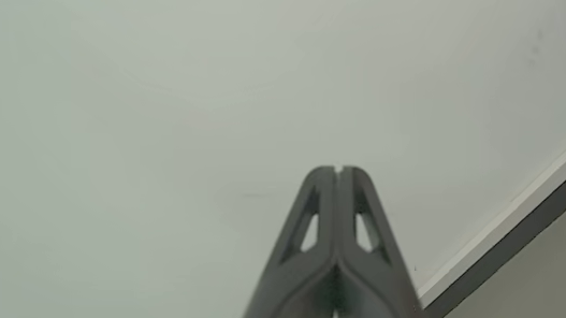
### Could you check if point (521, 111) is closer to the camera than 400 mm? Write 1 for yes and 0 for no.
0

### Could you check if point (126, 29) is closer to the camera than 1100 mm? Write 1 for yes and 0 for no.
1

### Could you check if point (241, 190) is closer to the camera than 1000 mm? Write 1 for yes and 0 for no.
1

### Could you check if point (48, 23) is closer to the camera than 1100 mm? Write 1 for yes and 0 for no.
1

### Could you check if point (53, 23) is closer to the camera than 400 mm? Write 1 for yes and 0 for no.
0

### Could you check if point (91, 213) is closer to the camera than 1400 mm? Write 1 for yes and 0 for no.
1

